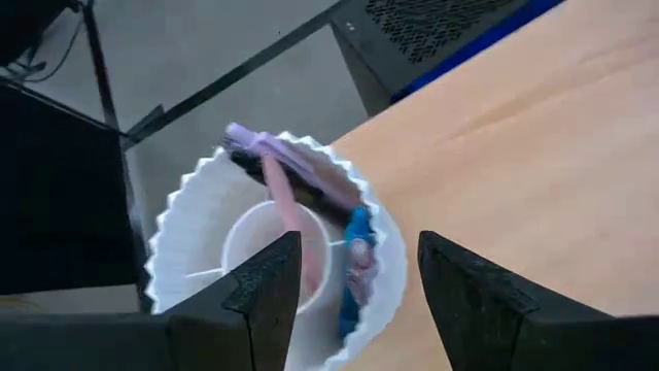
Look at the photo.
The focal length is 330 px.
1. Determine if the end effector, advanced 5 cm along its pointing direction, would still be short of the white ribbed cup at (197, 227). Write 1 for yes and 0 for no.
1
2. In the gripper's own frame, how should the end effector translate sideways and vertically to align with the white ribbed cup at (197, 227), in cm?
8.6 left, 2.8 down
